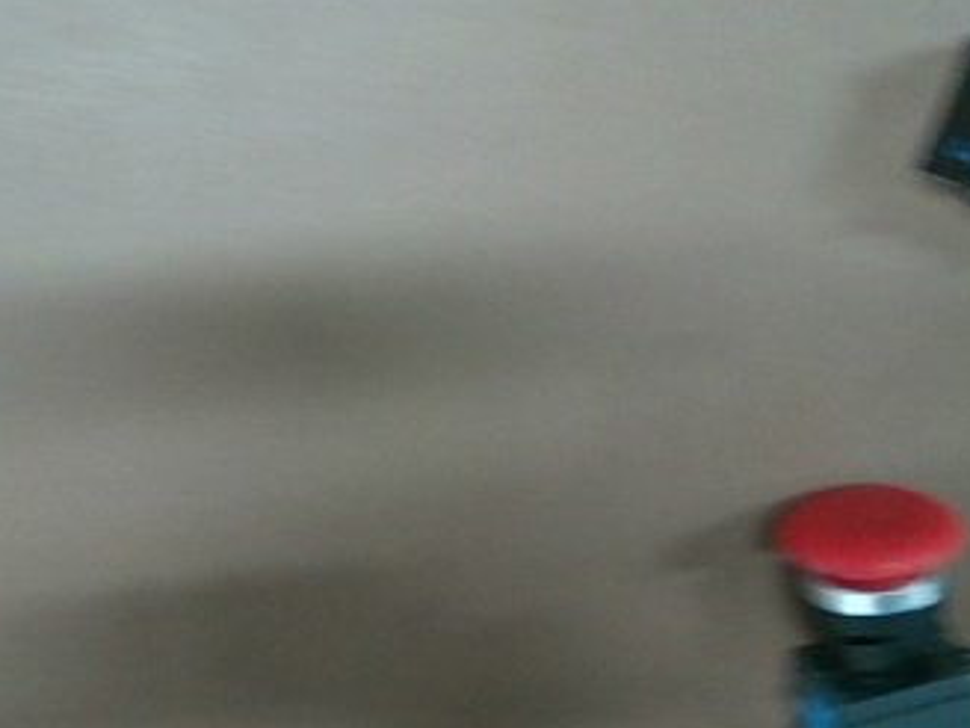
- Width of the red button at (865, 534) please. Answer in a sentence.
- The real-world width of the red button at (865, 534) is close to 39 millimetres.
